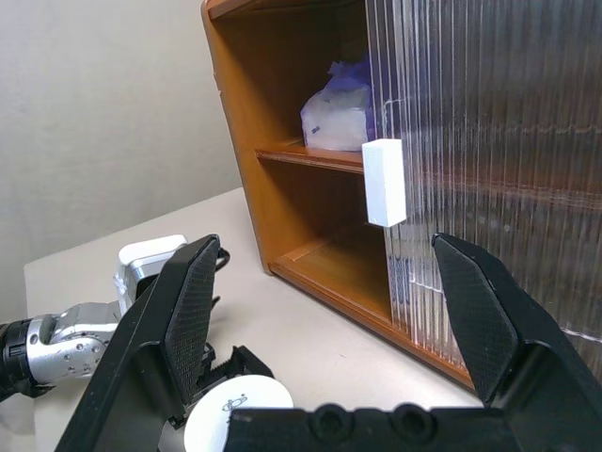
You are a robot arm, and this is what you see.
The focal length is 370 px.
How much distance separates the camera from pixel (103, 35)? 848 mm.
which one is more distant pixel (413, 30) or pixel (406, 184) Pixel (406, 184).
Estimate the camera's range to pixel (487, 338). 77 mm.
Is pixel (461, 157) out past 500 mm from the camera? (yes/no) No.
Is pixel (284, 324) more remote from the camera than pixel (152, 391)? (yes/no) Yes.
